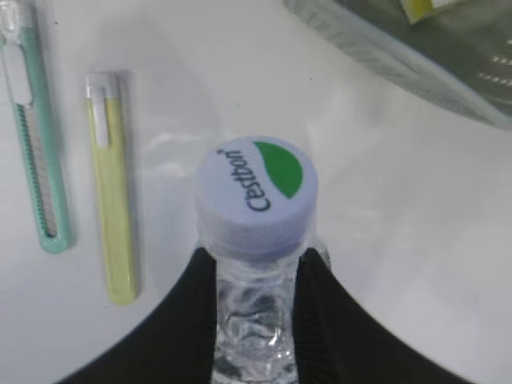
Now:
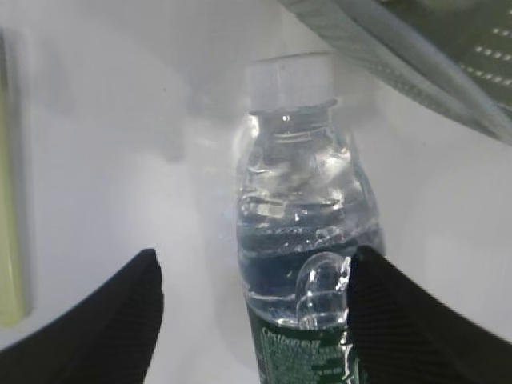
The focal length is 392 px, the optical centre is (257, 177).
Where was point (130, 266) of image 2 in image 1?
on the gripper
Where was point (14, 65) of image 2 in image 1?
[129, 102]
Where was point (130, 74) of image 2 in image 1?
[211, 102]
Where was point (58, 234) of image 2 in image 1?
[159, 230]
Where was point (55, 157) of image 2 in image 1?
[157, 169]
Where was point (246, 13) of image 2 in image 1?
[298, 49]
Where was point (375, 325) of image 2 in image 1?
on the gripper
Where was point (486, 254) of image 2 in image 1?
out of view
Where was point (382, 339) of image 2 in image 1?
on the gripper
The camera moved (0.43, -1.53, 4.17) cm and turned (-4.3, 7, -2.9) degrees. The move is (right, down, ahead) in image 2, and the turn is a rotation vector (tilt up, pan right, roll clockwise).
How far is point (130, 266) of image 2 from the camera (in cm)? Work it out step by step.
Same point in image 1: it moves with the camera, so can't triangulate
Estimated depth ≈ 10.3 cm
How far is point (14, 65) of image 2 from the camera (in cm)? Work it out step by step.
Same point in image 1: (129, 102)
Lens distortion: small
Without the rotation = (129, 102) rotated by (4.3, -7, 2.9) degrees = (76, 58)
Shift in x = 76 − 14 = 62 px
Pixels from centre = 76 − 257 = -181 px
Depth = (focal length × move right − pixels from centre × move ahead) / shift = (392 × 0.43 − (-181) × 4.17) / 62 = (168.56 − (-754.77)) / 62 = 923.33 / 62 = 14.9 cm
